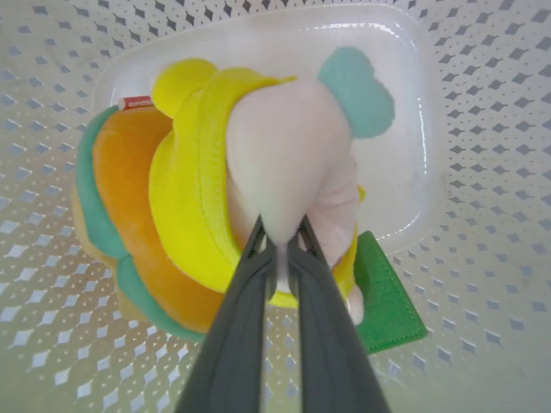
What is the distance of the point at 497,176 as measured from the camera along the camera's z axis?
0.157 m

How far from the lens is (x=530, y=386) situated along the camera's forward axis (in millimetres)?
105

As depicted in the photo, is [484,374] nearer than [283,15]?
Yes

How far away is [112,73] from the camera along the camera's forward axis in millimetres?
194

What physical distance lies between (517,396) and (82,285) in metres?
0.223

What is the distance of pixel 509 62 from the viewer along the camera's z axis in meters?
0.137

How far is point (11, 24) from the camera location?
0.130 m

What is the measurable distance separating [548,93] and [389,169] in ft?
0.349

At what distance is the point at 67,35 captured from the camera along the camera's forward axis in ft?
0.511

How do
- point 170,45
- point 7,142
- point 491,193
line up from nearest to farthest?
point 7,142
point 491,193
point 170,45

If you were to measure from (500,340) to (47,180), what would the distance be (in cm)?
25.3

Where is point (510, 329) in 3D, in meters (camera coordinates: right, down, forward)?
(0.113, 0.060, 0.127)

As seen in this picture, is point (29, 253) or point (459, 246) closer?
point (29, 253)

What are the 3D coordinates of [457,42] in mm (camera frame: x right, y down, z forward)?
(114, -103, 164)

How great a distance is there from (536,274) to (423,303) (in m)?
0.060

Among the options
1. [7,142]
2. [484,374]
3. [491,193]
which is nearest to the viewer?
[484,374]

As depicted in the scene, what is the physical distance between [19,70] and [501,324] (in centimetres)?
27.9

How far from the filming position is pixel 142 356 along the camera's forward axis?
0.153 metres

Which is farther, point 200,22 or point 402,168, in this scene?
point 402,168

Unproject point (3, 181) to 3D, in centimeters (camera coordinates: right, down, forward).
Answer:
(-13.5, -1.2, 14.0)

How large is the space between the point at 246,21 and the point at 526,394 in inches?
9.85

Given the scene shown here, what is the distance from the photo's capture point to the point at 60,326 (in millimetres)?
147

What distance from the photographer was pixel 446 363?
133mm
